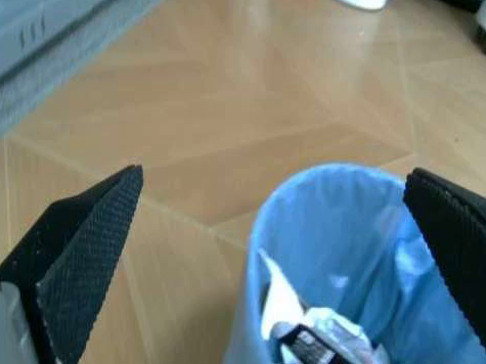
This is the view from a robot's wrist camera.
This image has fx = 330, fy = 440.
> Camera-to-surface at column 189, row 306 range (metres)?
0.479 m or so.
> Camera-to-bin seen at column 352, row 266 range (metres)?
0.347 m or so.
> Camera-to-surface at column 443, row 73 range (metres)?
1.138 m or so.
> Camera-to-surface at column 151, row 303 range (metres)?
0.472 m or so.
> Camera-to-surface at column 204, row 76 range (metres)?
0.829 m or so.
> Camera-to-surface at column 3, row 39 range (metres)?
0.602 m or so.
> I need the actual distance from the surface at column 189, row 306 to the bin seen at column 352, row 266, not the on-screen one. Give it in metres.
They're about 0.242 m apart.
